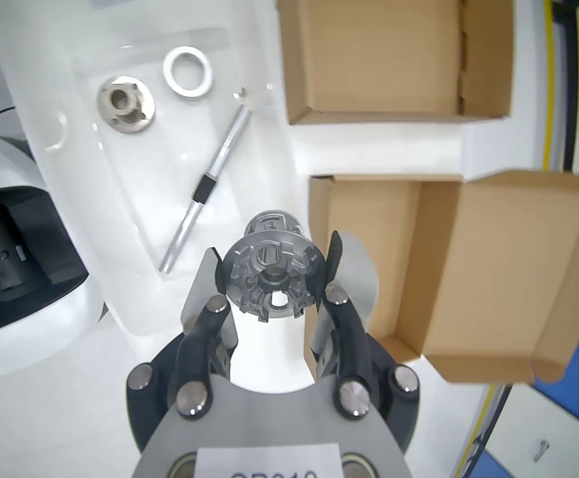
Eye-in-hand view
Question: Setting something down next to the round flange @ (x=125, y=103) but not between the silver cast-metal flanged hub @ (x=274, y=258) and the round flange, which side of the round flange should it go, left or right? Format: JSON
Answer: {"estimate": "left"}

Question: Reading the photo as a north-up map, which of the silver cast-metal flanged hub or the round flange would you reach first when walking in from its northern edge? Format: JSON
Answer: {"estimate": "the round flange"}

Question: If you crop this photo from the top edge downward, is the round flange the last of the two to be cut away, compared with the silver cast-metal flanged hub? Format: JSON
Answer: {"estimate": "no"}

Question: If the silver cast-metal flanged hub got shoved away from the round flange, would it move to the right from the camera's view? Format: JSON
Answer: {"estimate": "yes"}

Question: At a constant speed, which of the round flange or the silver cast-metal flanged hub would the camera reach later if heading straight for it? Format: JSON
Answer: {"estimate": "the round flange"}

